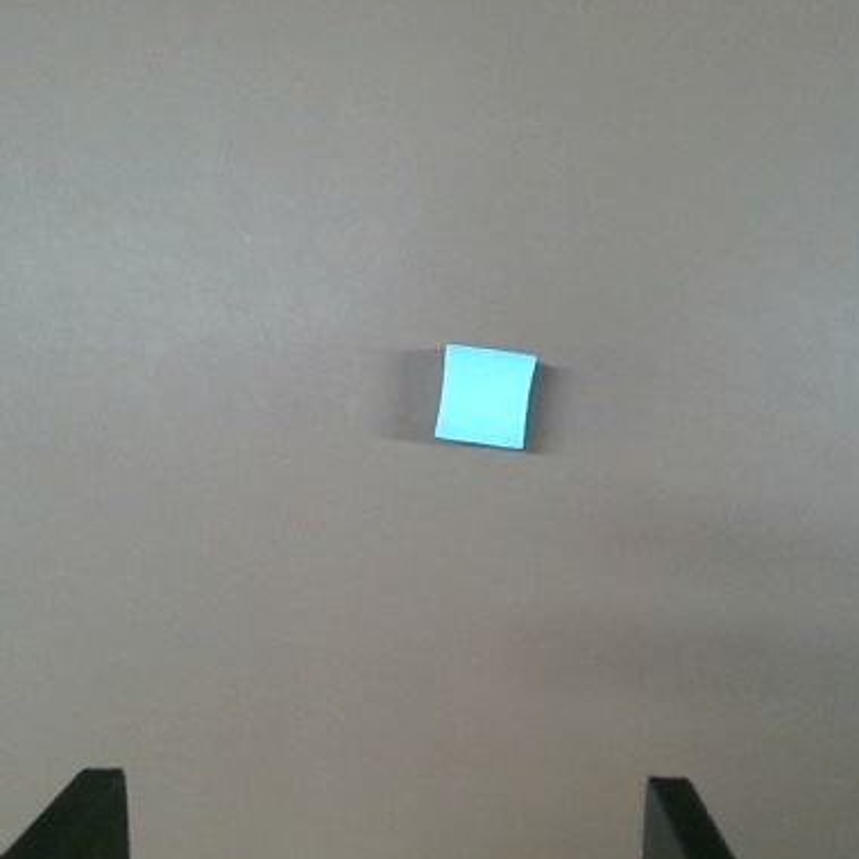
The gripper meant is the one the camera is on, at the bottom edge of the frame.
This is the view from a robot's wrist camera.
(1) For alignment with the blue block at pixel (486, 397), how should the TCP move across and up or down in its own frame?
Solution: Right 3.8 cm, up 8.9 cm.
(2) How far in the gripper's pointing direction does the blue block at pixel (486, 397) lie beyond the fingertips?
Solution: 42.4 cm.
